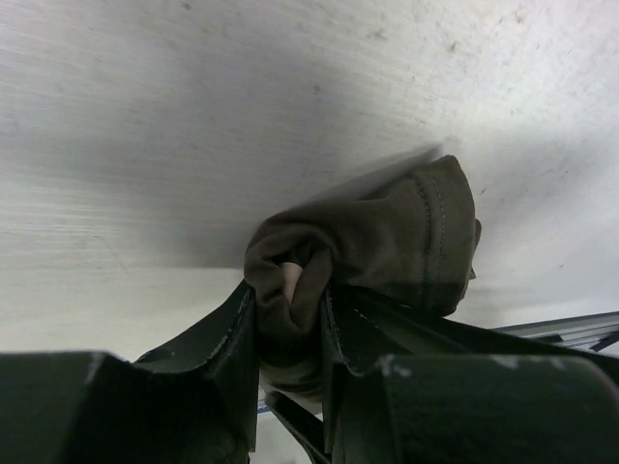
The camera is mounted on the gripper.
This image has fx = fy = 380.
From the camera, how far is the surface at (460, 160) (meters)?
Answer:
~0.14 meters
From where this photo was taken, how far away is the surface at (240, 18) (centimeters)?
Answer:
~8 centimeters
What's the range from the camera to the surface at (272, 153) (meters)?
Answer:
~0.11 meters
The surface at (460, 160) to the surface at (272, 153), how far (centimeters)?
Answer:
~8 centimeters
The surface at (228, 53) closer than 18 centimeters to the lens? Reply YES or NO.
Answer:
YES
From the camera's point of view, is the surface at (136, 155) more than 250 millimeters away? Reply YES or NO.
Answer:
NO
